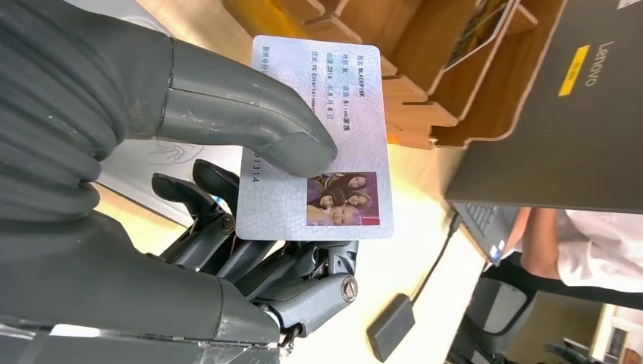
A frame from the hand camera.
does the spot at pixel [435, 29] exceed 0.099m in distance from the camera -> Yep
